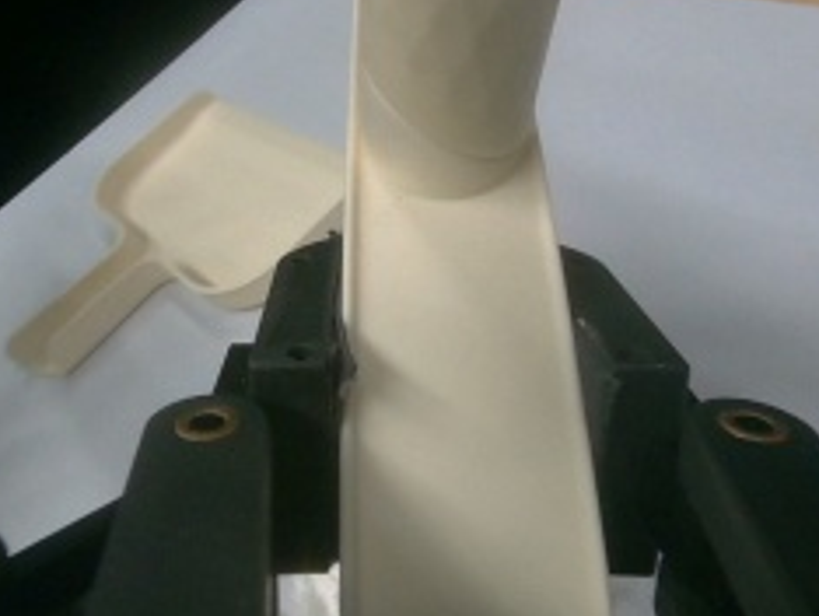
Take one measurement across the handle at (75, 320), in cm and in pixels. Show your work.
True size ≈ 8.1 cm
Opposite edges: (27, 366), (148, 254)
Size in the image = √((148 − 27)² + (366 − 254)²) = 165 px
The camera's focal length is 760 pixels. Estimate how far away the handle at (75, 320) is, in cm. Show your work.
Depth = focal length × true size / size in the image = 760 × 8.1 / 165 = 37.3 cm
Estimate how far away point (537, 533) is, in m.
0.075
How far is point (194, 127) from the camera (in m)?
0.468
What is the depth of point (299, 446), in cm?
7.9
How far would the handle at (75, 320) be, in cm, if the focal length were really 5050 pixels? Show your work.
Depth = focal length × true size / size in the image = 5050 × 8.1 / 165 = 247.9 cm
